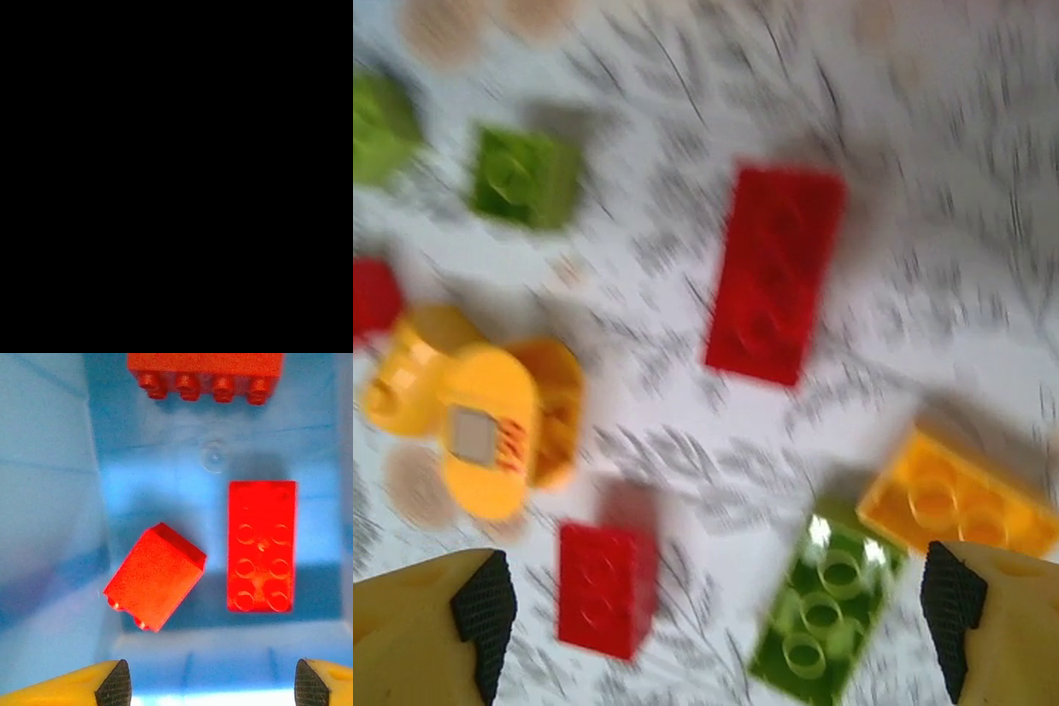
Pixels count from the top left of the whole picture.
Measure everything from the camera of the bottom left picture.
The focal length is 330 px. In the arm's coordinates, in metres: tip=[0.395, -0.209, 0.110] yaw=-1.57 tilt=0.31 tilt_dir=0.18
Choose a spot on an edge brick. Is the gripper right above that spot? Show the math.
Edge brick: at (205, 372)
Where the gripper would land: (220, 593)
Gap right in the image ≈ -0.004 m
Gap up in the image ≈ 0.102 m
Image right, in the arm's axes = (cos(yaw), sin(yaw)) = (cos(-1.57), sin(-1.57)) = (0.001, -1.000)
Image up, in the arm's axes = (-sin(yaw), cos(yaw)) = (1.000, 0.001)
Move = gap right × image right + gap up × image up = -0.004 × (0.001, -1.000) + 0.102 × (1.000, 0.001) = (0.102, 0.004) m
New position = tip + move = (0.395, -0.209) + (0.102, 0.004) = (0.497, -0.205) m
Length of the move = √(0.102² + 0.004²) = 0.102 m
Lined up (within 0.02 m)? 0.102 ≥ 0.02, so no
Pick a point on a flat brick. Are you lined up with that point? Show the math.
Flat brick: at (262, 546)
Where the gripper would land: (220, 593)
Gap right in the image ≈ 0.020 m
Gap up in the image ≈ 0.029 m
Image right, in the arm's axes = (cos(yaw), sin(yaw)) = (cos(-1.57), sin(-1.57)) = (0.001, -1.000)
Image up, in the arm's axes = (-sin(yaw), cos(yaw)) = (1.000, 0.001)
Move = gap right × image right + gap up × image up = 0.020 × (0.001, -1.000) + 0.029 × (1.000, 0.001) = (0.029, -0.020) m
New position = tip + move = (0.395, -0.209) + (0.029, -0.020) = (0.424, -0.229) m
Length of the move = √(0.029² + (-0.020)²) = 0.035 m
Lined up (within 0.02 m)? 0.035 ≥ 0.02, so no
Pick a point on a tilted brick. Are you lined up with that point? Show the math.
Tilted brick: at (154, 576)
Where the gripper would land: (220, 593)
Gap right in the image ≈ -0.029 m
Gap up in the image ≈ 0.017 m
Image right, in the arm's axes = (cos(yaw), sin(yaw)) = (cos(-1.57), sin(-1.57)) = (0.001, -1.000)
Image up, in the arm's axes = (-sin(yaw), cos(yaw)) = (1.000, 0.001)
Move = gap right × image right + gap up × image up = -0.029 × (0.001, -1.000) + 0.017 × (1.000, 0.001) = (0.017, 0.029) m
New position = tip + move = (0.395, -0.209) + (0.017, 0.029) = (0.412, -0.180) m
Length of the move = √(0.017² + 0.029²) = 0.034 m
Lined up (within 0.02 m)? 0.034 ≥ 0.02, so no
